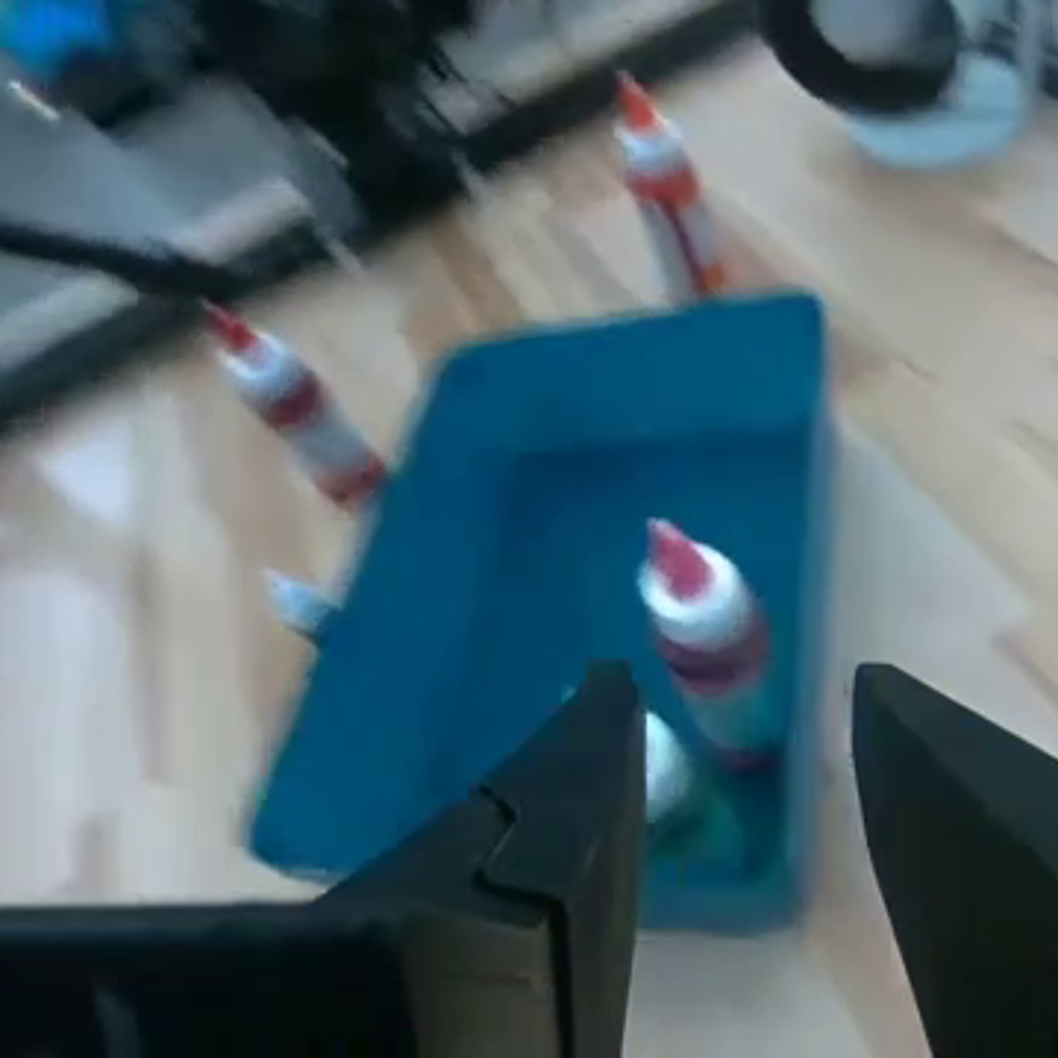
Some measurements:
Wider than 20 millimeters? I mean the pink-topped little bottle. yep
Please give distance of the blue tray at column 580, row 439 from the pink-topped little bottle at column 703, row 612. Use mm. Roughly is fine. 229
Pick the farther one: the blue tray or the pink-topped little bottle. blue tray
